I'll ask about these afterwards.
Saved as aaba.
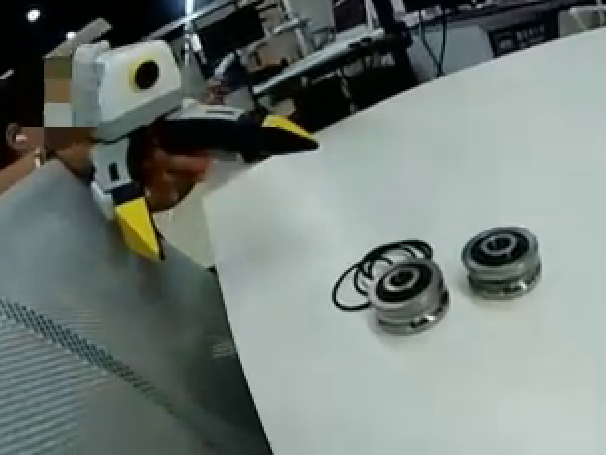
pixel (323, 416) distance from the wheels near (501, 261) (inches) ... 5
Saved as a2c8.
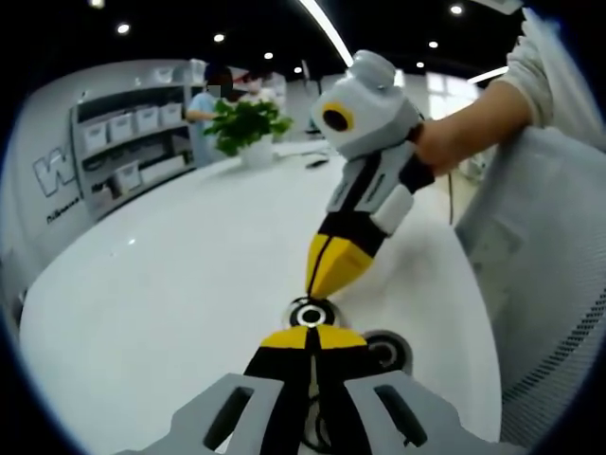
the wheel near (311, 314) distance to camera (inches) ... 5
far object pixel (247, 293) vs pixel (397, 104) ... pixel (247, 293)
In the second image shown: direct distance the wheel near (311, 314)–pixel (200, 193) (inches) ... 22
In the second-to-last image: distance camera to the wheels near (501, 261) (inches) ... 8
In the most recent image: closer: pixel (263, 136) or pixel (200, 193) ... pixel (200, 193)
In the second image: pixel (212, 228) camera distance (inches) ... 12
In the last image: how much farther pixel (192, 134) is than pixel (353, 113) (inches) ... 68
